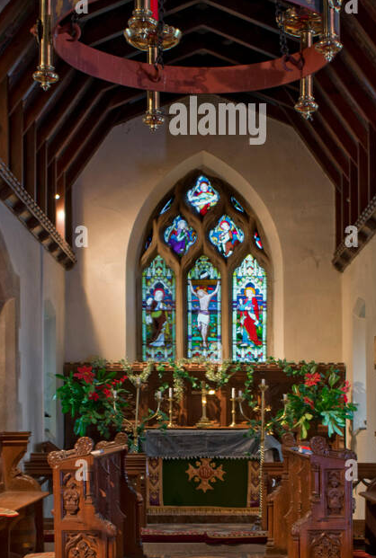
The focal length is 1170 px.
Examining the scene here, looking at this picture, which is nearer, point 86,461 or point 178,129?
point 86,461

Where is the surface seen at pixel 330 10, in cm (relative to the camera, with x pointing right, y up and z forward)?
(50, 94, 402)

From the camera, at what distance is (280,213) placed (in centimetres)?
1495

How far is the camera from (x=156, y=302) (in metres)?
15.4

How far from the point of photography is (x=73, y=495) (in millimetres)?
6252

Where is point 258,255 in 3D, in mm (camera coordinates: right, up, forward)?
(930, 310, 15449)

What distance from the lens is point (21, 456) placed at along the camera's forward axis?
344 inches

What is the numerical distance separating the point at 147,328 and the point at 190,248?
1.18 meters

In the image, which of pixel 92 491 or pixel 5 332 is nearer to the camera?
pixel 92 491

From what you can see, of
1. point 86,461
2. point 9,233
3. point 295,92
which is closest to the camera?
point 86,461

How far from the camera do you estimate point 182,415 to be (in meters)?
13.7

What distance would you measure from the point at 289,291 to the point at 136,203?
2244mm

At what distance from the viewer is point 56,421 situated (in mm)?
13796

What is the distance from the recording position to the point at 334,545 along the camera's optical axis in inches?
249

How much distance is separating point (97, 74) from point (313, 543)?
276 centimetres

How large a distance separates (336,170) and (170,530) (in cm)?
543

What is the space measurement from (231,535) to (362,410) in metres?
3.94

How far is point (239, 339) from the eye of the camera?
15.3 meters

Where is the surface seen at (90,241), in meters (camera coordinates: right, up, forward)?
(-1.24, 0.48, 14.90)

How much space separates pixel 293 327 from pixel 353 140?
3.09 m

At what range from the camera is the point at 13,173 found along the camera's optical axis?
35.1ft

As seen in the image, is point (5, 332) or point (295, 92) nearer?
point (5, 332)

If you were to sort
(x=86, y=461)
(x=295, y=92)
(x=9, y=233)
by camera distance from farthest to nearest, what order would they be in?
(x=295, y=92)
(x=9, y=233)
(x=86, y=461)
